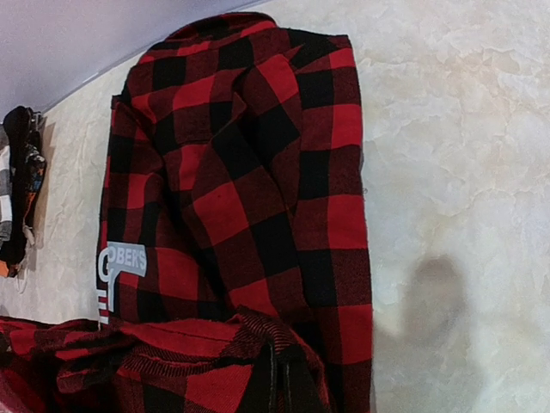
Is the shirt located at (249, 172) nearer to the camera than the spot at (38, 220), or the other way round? shirt located at (249, 172)
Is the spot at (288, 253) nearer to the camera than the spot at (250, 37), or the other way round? spot at (288, 253)
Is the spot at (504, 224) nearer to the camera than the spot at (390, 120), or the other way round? spot at (504, 224)
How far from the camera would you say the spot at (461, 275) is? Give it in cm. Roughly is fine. 17
